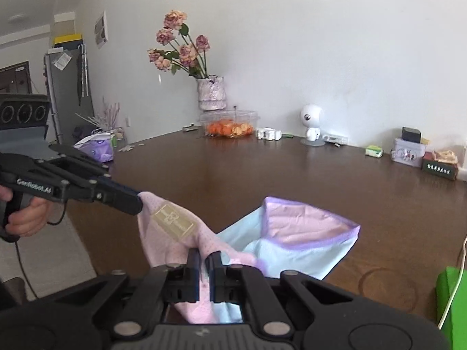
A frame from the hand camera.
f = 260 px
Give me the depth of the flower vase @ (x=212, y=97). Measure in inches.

About 42.2 inches.

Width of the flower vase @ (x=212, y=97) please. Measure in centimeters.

About 12.3 centimeters.

